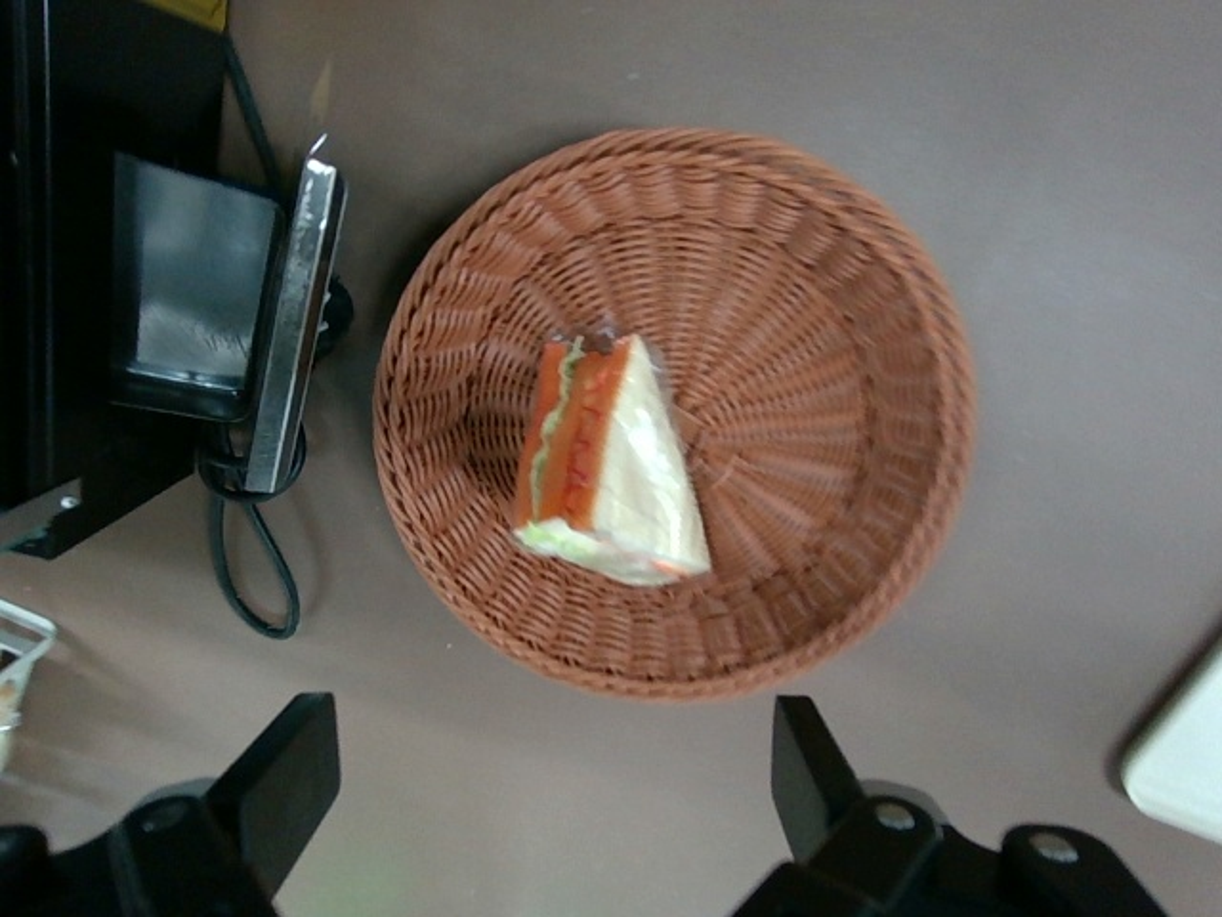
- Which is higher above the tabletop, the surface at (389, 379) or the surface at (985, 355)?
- The surface at (389, 379) is higher.
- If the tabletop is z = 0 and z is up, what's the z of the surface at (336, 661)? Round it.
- It's 0.00 m up.
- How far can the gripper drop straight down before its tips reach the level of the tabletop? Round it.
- The tips are 0.26 m up.
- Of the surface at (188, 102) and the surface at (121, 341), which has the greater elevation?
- The surface at (121, 341) is higher.
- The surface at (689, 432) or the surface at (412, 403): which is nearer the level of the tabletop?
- The surface at (689, 432) is lower.
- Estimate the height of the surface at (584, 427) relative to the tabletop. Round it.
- It's 0.09 m up.
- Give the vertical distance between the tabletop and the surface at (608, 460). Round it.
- It's 0.11 m up.
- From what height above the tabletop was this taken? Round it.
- The camera is at 0.40 m.
